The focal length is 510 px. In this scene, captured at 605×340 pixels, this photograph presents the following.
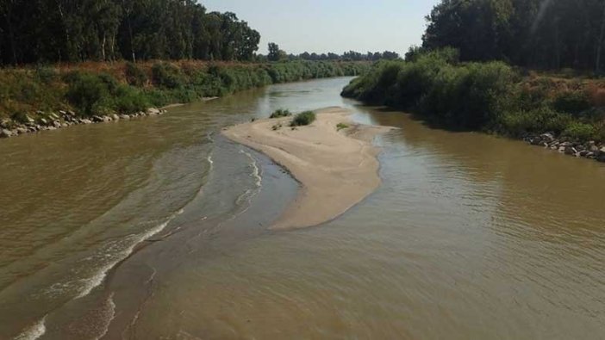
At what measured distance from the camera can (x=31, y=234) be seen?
1465 centimetres

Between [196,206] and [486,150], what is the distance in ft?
58.8

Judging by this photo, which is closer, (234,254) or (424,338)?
(424,338)

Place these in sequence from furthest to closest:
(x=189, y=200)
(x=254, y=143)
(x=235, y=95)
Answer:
(x=235, y=95) → (x=254, y=143) → (x=189, y=200)

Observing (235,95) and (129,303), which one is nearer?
(129,303)

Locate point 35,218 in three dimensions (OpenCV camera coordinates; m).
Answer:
(-8.50, 1.54, 16.19)

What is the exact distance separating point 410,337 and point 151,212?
10.5 m

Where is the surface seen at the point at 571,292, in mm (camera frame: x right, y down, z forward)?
(5998, 2726, 11320)

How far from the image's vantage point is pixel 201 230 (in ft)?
50.5

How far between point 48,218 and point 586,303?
15172 millimetres

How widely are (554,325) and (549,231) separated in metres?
5.91

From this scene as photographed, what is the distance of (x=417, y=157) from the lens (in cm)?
2689

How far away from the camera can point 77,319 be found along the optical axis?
995cm

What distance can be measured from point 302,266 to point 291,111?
4067 centimetres

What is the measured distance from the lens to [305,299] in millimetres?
10867

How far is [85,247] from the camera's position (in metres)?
13.7

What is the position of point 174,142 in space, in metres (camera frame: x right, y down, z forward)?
(-8.10, -1.75, 32.19)

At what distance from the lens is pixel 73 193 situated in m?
19.3

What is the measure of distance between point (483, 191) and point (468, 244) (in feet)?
21.0

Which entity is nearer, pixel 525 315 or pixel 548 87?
pixel 525 315

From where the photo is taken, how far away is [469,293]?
36.7 ft

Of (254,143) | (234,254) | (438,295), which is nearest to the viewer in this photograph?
(438,295)

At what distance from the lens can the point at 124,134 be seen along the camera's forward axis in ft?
116
